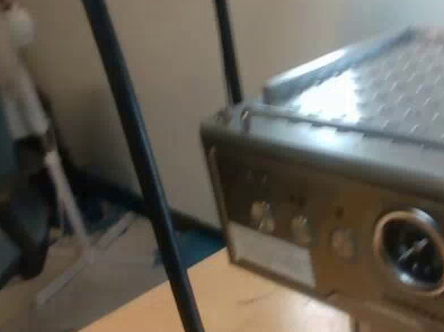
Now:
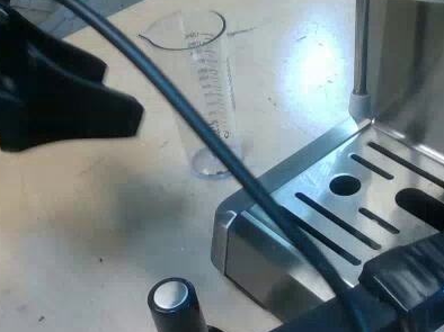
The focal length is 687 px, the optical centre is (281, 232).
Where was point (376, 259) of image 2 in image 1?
out of view
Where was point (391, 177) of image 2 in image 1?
out of view
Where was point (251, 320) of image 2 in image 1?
out of view
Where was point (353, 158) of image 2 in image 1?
out of view
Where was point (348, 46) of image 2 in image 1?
hidden
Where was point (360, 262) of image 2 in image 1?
out of view
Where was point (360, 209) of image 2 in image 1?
out of view
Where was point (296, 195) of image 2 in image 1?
out of view
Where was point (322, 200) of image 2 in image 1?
out of view
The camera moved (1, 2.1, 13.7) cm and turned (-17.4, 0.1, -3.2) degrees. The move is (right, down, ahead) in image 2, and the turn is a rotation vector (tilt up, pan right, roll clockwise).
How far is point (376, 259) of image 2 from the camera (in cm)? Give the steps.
Match in image 1: out of view, so can't triangulate
Depth by eye ~ 22.8 cm
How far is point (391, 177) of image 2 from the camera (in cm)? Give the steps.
Match in image 1: out of view, so can't triangulate
Depth by eye ~ 41.4 cm
